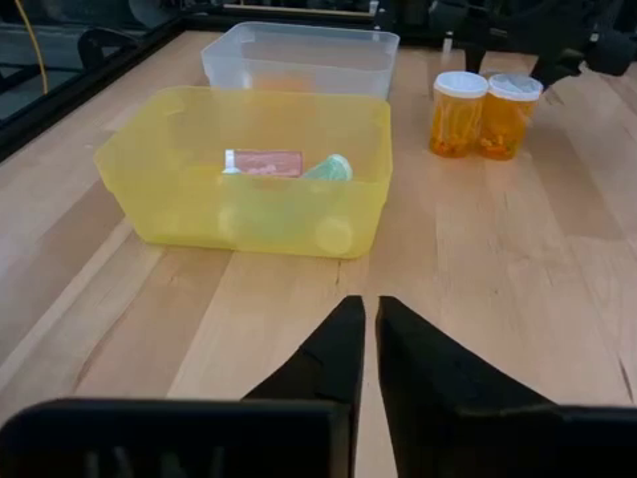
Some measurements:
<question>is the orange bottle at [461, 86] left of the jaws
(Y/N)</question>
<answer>N</answer>
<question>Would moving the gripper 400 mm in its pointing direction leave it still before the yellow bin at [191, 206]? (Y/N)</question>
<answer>N</answer>
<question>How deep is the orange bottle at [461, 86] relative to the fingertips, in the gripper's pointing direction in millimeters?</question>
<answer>303</answer>
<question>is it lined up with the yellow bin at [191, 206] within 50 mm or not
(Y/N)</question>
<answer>N</answer>
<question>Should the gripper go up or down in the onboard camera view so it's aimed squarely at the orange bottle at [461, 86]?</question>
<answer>up</answer>
